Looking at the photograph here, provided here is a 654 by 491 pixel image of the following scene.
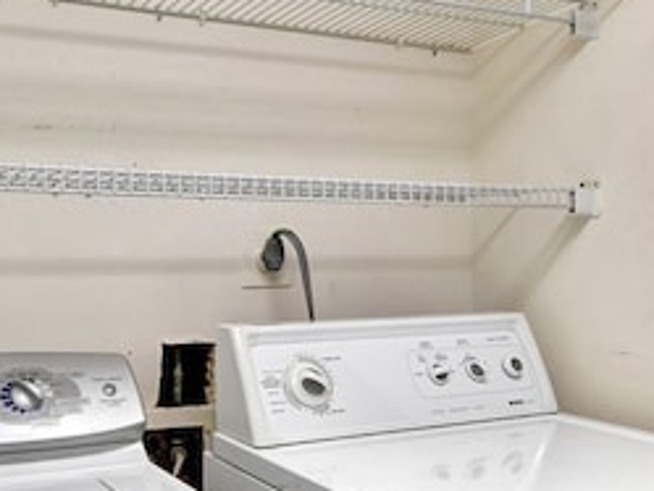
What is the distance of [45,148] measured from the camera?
1.39m

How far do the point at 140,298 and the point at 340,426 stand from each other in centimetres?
47

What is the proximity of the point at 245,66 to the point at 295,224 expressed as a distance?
369 millimetres

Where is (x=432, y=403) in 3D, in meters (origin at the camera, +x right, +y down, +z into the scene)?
(0.19, 0.31, 1.53)

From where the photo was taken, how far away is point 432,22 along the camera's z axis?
72.7 inches

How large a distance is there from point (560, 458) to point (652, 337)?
16.0 inches

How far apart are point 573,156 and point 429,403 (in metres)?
0.66

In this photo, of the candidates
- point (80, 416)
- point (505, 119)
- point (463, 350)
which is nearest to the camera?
point (80, 416)

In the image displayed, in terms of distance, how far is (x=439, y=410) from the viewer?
5.03 feet

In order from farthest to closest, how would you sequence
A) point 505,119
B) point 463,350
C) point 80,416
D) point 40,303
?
point 505,119
point 463,350
point 40,303
point 80,416

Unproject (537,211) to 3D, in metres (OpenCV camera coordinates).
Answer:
(0.46, -0.08, 1.87)

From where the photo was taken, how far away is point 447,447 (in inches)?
54.3

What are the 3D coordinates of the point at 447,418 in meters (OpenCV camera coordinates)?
(0.22, 0.34, 1.53)

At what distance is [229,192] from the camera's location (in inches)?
52.0

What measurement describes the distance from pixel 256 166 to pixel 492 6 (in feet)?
2.21

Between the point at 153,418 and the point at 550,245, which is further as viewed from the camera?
the point at 550,245

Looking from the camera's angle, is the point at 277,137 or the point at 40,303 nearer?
the point at 40,303

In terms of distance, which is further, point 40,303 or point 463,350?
point 463,350

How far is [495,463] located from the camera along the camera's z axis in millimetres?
1296

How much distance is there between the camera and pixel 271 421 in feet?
4.36

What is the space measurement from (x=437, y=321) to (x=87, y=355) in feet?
2.46

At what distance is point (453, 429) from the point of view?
1.51 metres

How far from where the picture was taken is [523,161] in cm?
190
